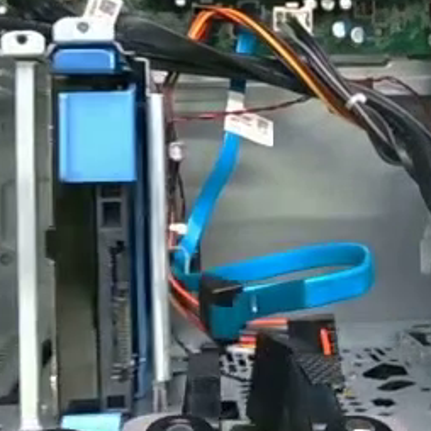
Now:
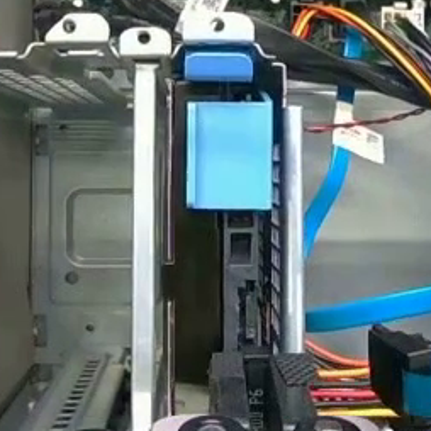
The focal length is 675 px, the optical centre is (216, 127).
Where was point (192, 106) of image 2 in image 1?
[64, 96]
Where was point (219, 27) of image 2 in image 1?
[85, 29]
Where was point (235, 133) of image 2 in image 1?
[100, 117]
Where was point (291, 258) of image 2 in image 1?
[154, 221]
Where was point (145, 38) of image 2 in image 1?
[22, 39]
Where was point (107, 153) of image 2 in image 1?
hidden
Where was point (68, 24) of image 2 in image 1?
out of view
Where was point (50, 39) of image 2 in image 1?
out of view
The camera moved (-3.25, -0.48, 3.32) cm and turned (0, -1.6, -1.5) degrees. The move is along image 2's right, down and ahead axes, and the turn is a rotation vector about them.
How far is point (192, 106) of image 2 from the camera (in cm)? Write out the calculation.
Match in image 1: (64, 96)
Lens distortion: small
Corrected for the turn = (64, 96) rotated by (0, 1.6, 1.5) degrees = (85, 92)
Disparity in x = 85 - 192 = -107 px
Pixels from centre = 85 - 216 = -131 px
Depth = (focal length * move right - pixels from centre * move ahead) / disparity = (675 * (-3.25) - (-131) * 3.32) / (-107) = (-2193.75 - (-434.92)) / (-107) = -1758.83 / (-107) = 16.4 cm
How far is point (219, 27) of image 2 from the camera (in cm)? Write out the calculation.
Match in image 1: (85, 29)
Lens distortion: small
Corrected for the turn = (85, 29) rotated by (0, 1.6, 1.5) degrees = (107, 26)
Disparity in x = 107 - 219 = -112 px
Pixels from centre = 107 - 216 = -109 px
Depth = (focal length * move right - pixels from centre * move ahead) / disparity = (675 * (-3.25) - (-109) * 3.32) / (-112) = (-2193.75 - (-361.88)) / (-112) = -1831.87 / (-112) = 16.4 cm
